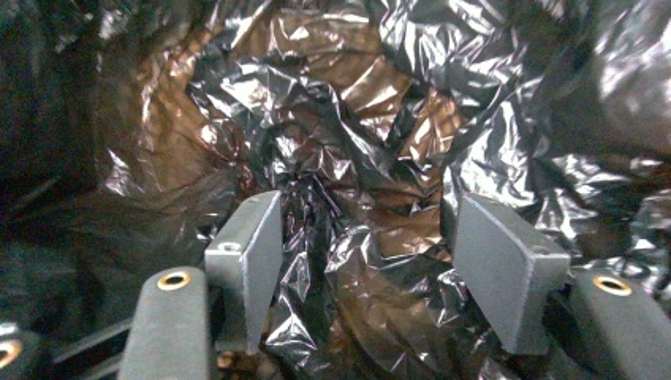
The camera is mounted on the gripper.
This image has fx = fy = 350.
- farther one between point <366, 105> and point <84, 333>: Point <366, 105>.
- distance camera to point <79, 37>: 6.1 in.
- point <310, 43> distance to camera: 8.9 in.
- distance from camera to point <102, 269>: 4.8 in.
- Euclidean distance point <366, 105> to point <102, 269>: 6.9 in.
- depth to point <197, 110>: 8.8 in.
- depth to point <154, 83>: 8.2 in.
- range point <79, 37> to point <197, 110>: 3.0 in.
